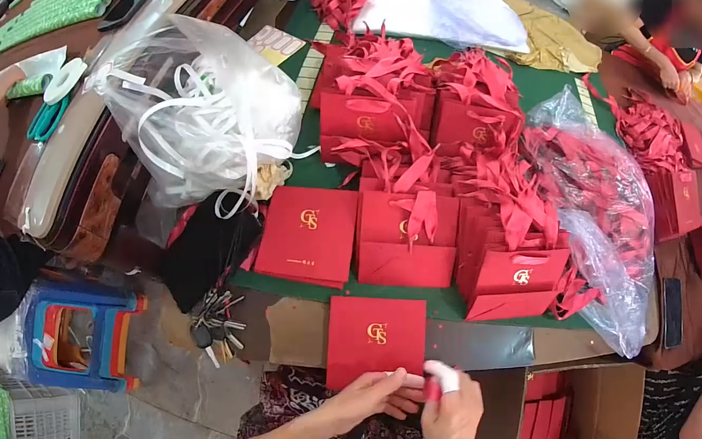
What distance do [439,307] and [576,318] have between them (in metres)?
0.255

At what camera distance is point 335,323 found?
46.2cm

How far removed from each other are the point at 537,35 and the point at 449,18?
30.5 cm

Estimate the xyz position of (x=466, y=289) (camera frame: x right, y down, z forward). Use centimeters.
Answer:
(17.0, 10.4, 45.5)

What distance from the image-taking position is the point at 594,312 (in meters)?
0.439

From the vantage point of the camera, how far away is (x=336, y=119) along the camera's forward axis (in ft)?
1.572

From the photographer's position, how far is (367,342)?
1.467 ft

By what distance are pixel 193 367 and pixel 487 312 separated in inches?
34.37

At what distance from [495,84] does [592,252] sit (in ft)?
1.008

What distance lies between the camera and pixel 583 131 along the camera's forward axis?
0.462m

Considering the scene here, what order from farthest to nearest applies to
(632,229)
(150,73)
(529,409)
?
(529,409), (632,229), (150,73)

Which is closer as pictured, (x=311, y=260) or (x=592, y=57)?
(x=311, y=260)

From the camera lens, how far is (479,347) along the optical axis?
1.490ft

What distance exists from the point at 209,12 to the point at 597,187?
2.364 ft

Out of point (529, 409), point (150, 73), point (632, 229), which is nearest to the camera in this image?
point (150, 73)

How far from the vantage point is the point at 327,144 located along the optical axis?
493 millimetres

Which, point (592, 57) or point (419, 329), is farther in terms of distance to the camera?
point (592, 57)

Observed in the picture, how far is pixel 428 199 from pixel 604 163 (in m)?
0.333

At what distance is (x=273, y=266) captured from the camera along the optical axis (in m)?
0.474

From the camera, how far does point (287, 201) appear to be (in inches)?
19.98

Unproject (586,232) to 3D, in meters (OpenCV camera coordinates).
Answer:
(0.351, 0.016, 0.397)

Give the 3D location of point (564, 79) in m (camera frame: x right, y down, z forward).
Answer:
(0.538, -0.378, 0.659)
